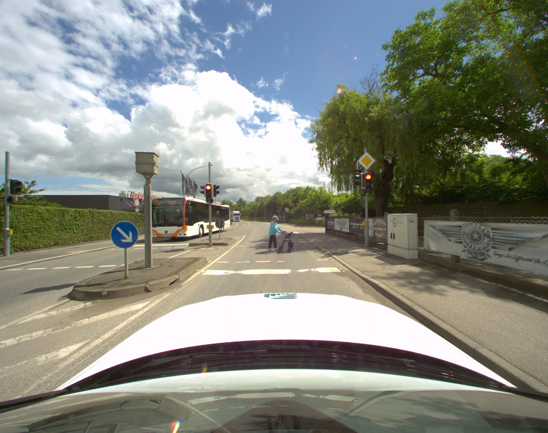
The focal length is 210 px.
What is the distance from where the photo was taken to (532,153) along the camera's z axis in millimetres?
10721

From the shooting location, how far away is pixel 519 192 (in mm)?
11525

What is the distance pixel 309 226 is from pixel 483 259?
94.7 ft

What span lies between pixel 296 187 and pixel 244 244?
40.2 meters

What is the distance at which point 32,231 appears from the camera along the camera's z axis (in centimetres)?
950

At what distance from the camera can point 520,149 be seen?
1060 cm

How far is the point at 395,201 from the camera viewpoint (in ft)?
66.3

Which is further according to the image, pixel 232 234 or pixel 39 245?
pixel 232 234

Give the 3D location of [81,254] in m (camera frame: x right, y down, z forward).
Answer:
(-8.80, 1.74, 9.17)

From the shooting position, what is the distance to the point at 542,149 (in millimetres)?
10380

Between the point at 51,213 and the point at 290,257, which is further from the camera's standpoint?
the point at 51,213

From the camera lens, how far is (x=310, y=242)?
11.4 meters

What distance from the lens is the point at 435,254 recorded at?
649 cm

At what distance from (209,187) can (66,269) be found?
19.1ft

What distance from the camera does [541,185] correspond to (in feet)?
37.1

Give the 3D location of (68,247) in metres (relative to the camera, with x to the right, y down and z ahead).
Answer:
(-11.01, 1.69, 10.76)

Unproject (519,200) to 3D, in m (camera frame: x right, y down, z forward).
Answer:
(13.90, -0.81, 11.80)

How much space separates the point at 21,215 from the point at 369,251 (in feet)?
48.8

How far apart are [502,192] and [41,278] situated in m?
20.9

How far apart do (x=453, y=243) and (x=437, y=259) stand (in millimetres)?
658

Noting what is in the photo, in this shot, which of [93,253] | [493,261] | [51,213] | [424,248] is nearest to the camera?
[493,261]

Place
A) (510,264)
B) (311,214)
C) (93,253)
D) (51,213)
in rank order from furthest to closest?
1. (311,214)
2. (51,213)
3. (93,253)
4. (510,264)
